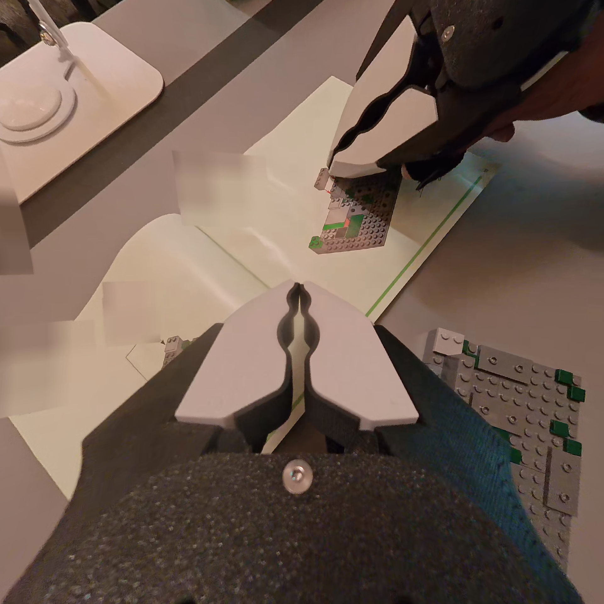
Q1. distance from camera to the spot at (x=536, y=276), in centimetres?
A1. Maybe 18.7 cm.

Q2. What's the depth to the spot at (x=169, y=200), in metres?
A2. The spot at (x=169, y=200) sits about 0.222 m away.

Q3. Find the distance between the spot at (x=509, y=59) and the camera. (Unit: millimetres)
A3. I'd say 106 mm.

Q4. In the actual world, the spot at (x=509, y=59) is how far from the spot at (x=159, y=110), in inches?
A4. Somewhere around 11.1 in.

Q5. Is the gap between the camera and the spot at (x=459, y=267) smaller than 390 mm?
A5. yep

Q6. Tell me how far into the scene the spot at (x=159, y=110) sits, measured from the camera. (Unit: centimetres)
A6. About 25.0 cm.

